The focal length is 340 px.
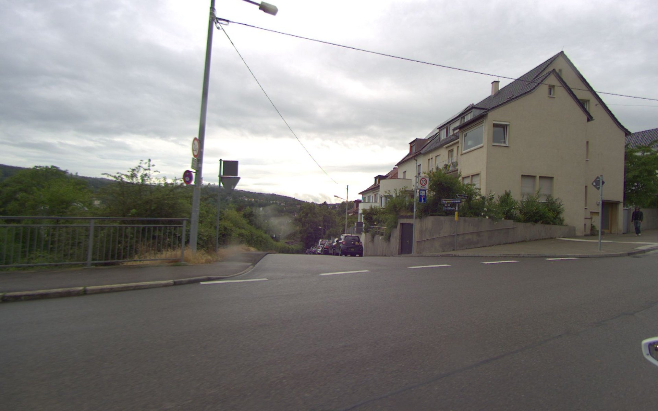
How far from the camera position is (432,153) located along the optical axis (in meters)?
31.2

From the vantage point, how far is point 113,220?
10.2 meters

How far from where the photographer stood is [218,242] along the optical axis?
1605cm

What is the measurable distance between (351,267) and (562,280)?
4854 millimetres

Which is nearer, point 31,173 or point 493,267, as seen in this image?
point 493,267

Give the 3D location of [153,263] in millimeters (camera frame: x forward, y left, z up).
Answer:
(8695, 4601, -1374)

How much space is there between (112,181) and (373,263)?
8.74m

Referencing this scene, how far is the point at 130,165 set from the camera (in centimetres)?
1064

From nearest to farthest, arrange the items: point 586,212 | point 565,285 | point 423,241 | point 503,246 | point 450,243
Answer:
point 565,285 → point 503,246 → point 450,243 → point 423,241 → point 586,212

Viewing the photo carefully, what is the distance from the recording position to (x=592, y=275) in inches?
314

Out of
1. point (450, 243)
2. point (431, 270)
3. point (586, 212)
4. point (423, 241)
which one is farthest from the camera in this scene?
point (586, 212)

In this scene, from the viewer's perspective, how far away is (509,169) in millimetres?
20300

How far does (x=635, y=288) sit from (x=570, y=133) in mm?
17474

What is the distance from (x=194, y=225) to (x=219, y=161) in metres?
3.66

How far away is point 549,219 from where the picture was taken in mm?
19863

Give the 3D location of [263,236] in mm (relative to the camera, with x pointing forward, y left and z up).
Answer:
(36572, 7333, -3001)

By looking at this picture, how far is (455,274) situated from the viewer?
8.11 m

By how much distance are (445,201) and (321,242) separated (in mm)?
25270

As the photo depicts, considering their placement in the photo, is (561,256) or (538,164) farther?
(538,164)

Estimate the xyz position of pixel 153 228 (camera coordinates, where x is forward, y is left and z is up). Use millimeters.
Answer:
(11088, 5853, -660)

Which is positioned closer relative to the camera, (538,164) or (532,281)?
(532,281)

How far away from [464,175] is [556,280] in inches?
630

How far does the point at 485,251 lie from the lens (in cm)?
1335
